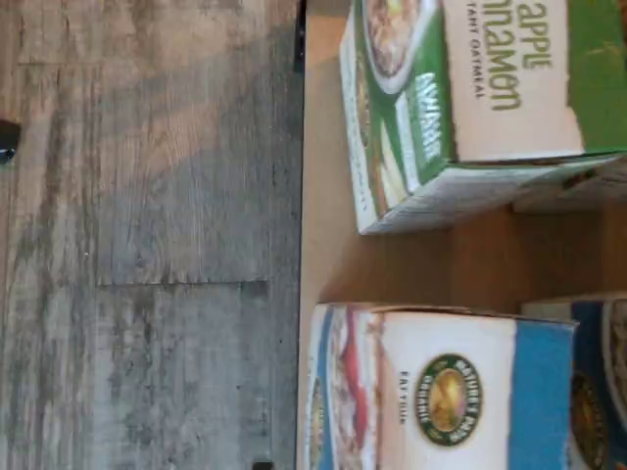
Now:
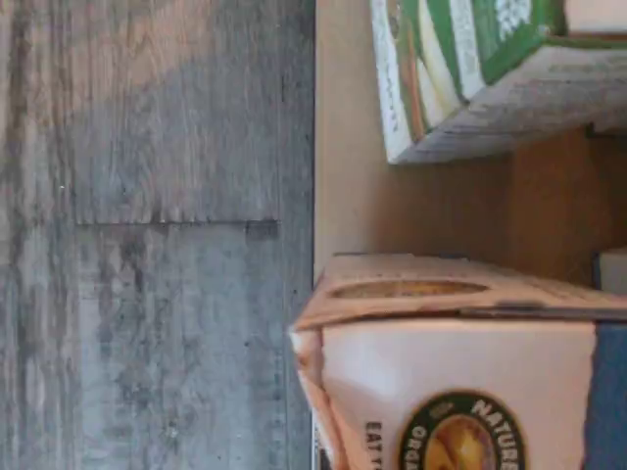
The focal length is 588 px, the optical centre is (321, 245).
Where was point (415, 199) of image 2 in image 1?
[380, 263]
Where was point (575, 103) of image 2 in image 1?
[478, 195]
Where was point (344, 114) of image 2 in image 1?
[325, 197]
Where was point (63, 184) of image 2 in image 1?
[87, 251]
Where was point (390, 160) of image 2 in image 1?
[361, 231]
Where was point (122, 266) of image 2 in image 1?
[134, 321]
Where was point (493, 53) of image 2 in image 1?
[423, 167]
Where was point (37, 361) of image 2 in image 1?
[54, 405]
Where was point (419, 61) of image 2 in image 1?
[381, 164]
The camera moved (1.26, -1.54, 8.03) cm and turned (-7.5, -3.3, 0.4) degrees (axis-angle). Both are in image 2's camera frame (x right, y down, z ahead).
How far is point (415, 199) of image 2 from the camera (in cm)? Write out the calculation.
Match in image 1: (380, 263)
Lens distortion: small
Corrected for the turn = (380, 263) rotated by (7.5, 3.3, -0.4) degrees = (415, 185)
Shift in y = 185 - 199 = -14 px
Pixels from centre = 185 - 245 = -60 px
Depth = (focal length · move down - pixels from centre · move ahead) / shift = (588 · (-1.54) - (-60) · 8.03) / (-14) = (-905.52 - (-481.8)) / (-14) = -423.72 / (-14) = 30.3 cm
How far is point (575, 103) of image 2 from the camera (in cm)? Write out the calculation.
Match in image 1: (478, 195)
Lens distortion: small
Corrected for the turn = (478, 195) rotated by (7.5, 3.3, -0.4) degrees = (518, 113)
Shift in x = 518 - 575 = -57 px
Pixels from centre = 518 - 321 = 197 px
Depth = (focal length · move right - pixels from centre · move ahead) / shift = (588 · 1.26 - 197 · 8.03) / (-57) = (740.88 - 1581.91) / (-57) = -841.03 / (-57) = 14.8 cm
